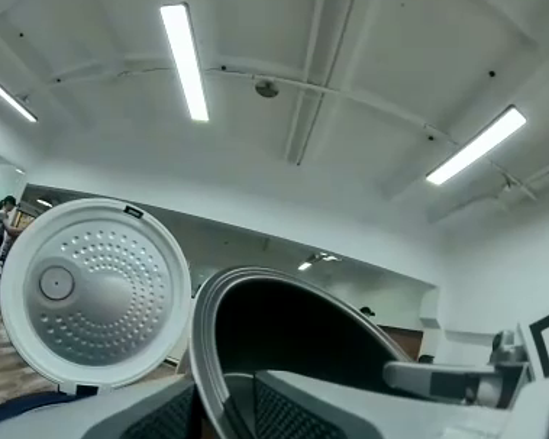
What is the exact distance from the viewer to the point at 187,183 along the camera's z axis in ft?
10.48

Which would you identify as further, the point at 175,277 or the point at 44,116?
the point at 44,116

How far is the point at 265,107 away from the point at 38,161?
4.83 metres

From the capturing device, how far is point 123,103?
9.839ft

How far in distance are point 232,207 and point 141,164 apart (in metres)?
1.77

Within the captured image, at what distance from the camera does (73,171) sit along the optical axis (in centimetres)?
309.0

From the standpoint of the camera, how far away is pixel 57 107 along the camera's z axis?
294.6 cm

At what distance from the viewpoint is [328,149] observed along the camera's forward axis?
10.438ft

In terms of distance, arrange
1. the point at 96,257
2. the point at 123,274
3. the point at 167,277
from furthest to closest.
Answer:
the point at 167,277 → the point at 123,274 → the point at 96,257

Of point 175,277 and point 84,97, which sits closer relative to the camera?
point 175,277

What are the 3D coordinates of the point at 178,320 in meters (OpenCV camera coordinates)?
(-0.146, 0.157, 0.293)

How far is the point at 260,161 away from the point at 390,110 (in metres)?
1.97

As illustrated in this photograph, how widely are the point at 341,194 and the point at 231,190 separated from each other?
164.1cm

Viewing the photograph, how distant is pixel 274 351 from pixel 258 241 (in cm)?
581.1

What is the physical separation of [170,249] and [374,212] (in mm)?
3507

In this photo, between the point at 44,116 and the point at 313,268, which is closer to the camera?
the point at 44,116

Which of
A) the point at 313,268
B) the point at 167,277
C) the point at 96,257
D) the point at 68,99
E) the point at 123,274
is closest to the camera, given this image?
the point at 96,257

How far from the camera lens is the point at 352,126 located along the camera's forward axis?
271.6 cm

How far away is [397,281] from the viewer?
4.35 metres

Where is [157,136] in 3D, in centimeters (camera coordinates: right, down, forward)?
(-193.1, -151.0, 340.5)

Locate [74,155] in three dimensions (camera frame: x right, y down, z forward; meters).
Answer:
(-3.750, -1.473, 3.197)

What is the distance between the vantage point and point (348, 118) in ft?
8.58

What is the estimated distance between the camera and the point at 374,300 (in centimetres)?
482.5
